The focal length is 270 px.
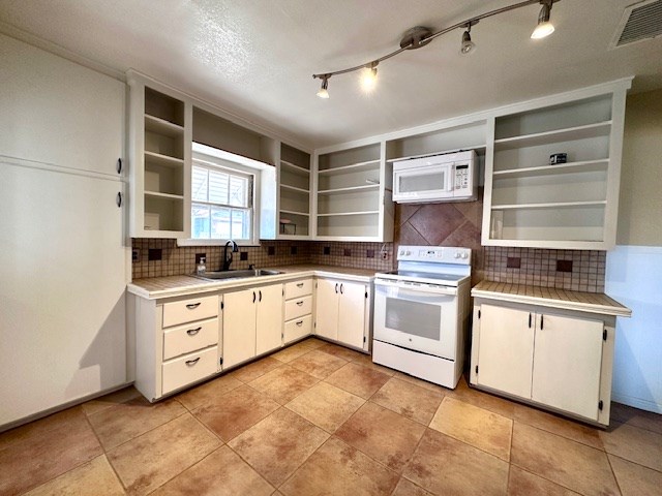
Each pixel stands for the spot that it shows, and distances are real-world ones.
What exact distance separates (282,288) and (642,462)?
281cm

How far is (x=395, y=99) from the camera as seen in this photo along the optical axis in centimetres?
232

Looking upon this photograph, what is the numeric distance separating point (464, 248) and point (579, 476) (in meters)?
1.78

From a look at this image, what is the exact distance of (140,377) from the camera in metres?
2.14

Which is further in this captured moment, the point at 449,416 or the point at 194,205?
the point at 194,205

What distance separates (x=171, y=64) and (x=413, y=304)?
269cm

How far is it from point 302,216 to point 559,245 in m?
2.86

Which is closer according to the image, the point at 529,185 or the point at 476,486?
the point at 476,486

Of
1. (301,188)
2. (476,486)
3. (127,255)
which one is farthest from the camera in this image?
(301,188)

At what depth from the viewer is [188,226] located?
2.41 metres

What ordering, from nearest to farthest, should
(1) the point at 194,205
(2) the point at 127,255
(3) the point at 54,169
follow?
(3) the point at 54,169, (2) the point at 127,255, (1) the point at 194,205

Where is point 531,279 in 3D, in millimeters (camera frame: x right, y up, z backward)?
(1850, -292, -2488)

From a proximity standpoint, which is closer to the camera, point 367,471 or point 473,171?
point 367,471

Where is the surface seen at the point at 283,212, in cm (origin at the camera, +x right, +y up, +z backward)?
(-61, 46, -346)

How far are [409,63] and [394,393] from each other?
2489mm

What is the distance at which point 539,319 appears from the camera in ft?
6.60

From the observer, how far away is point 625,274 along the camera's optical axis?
2.15 metres

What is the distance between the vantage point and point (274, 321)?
2.82 meters

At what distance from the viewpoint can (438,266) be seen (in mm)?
2895

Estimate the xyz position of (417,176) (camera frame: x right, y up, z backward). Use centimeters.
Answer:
(89, 74, -278)

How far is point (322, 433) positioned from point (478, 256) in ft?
7.10

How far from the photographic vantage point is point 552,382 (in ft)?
6.44

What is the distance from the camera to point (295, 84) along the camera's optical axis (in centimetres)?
213
